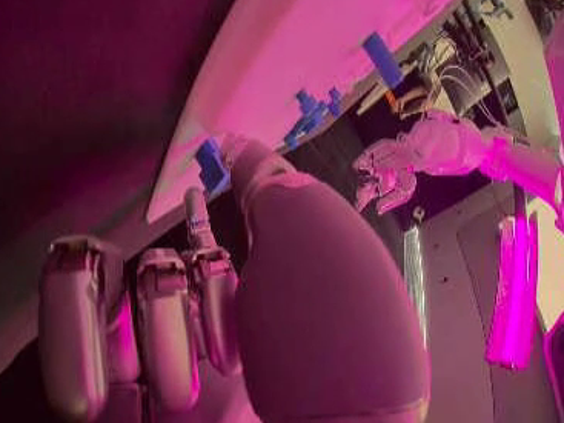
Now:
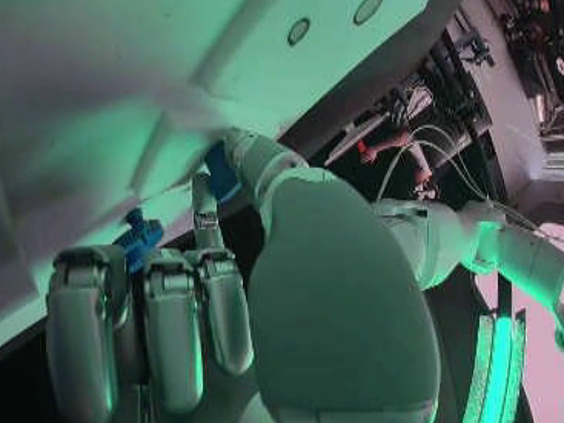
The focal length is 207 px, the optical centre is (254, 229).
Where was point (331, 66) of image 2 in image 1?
[411, 31]
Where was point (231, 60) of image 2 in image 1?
[402, 28]
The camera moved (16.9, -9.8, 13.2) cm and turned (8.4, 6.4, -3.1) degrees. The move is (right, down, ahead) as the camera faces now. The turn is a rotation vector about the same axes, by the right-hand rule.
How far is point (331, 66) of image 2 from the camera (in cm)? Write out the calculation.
In image 1: (411, 31)
Lens distortion: too large to triangulate
Depth by eye ~ 13.2 cm
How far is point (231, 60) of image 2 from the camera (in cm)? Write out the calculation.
In image 1: (402, 28)
Lens distortion: too large to triangulate
Depth by eye ~ 7.0 cm
